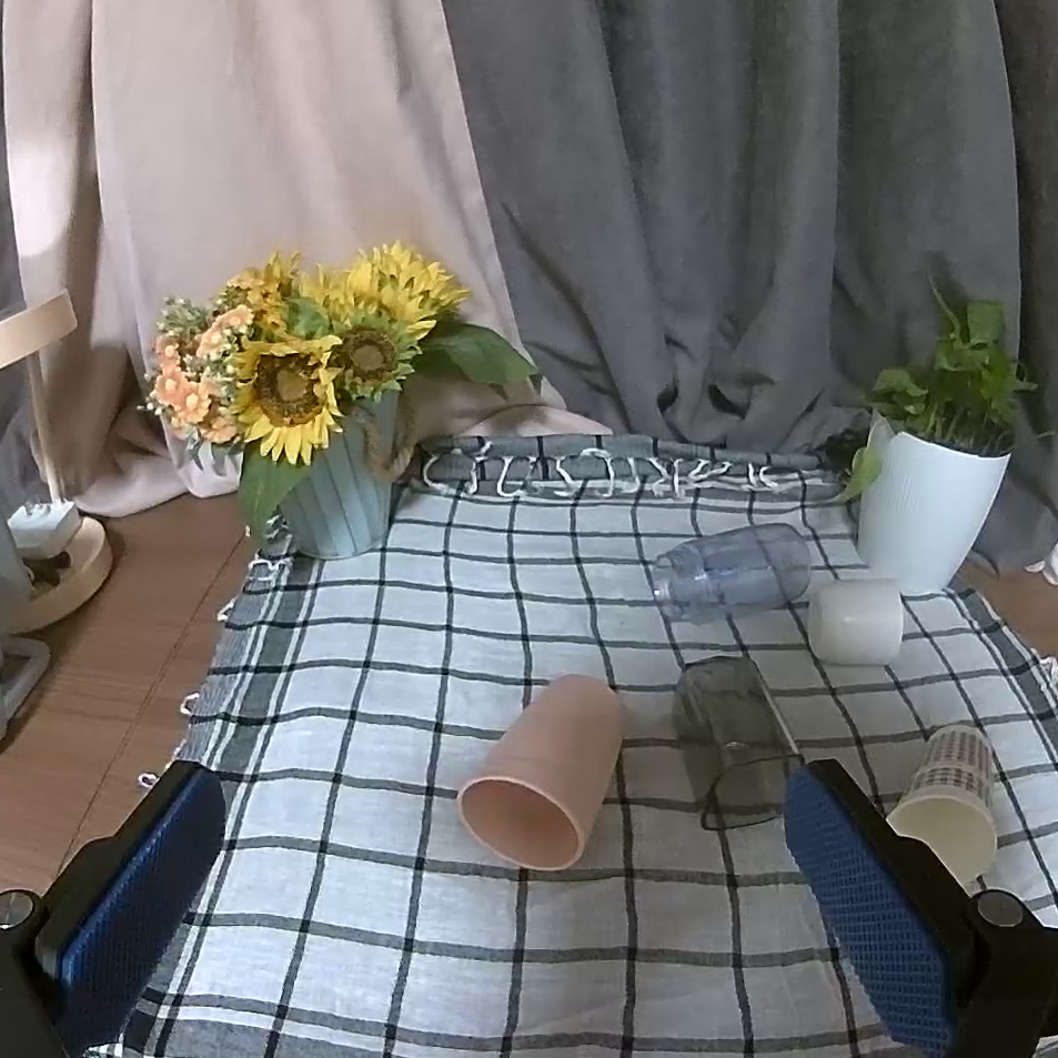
To help a person at the camera spot the patterned paper cup at (950, 794), should I tell them it's right or left of the sunflower vase? Right
If this photo were converted to a disparity image with closer points shown lighter, which would be darker, the patterned paper cup at (950, 794) or the white potted plant? The white potted plant
Setting something down next to the white potted plant but not between the white potted plant and the sunflower vase, which side of the white potted plant should it go, left or right? Right
In the camera view, does sliding the small white cup at (856, 621) toward the pink cup at (544, 784) mean moving it right or left? Left
A pointer held at the patterned paper cup at (950, 794) should indicate the smoky grey tumbler. Which way in the image does it aim horizontally, right or left? Left
Looking at this photo's reflection in a mirror, which side of the picture is the white potted plant on, left or right? Left
